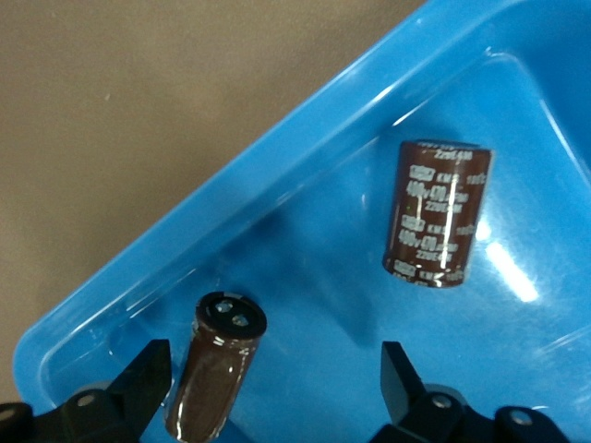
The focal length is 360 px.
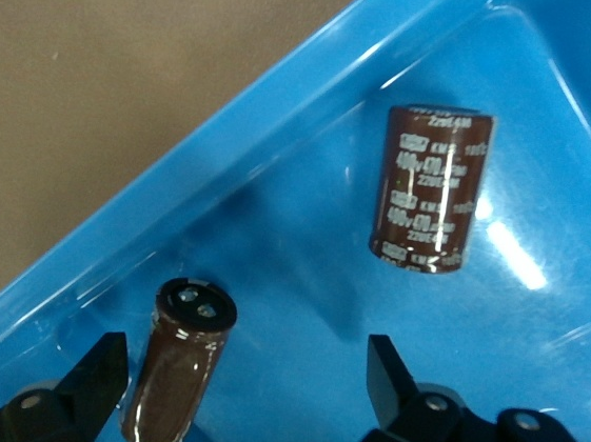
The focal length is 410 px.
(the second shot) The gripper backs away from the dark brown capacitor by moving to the left.
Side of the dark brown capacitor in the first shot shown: right.
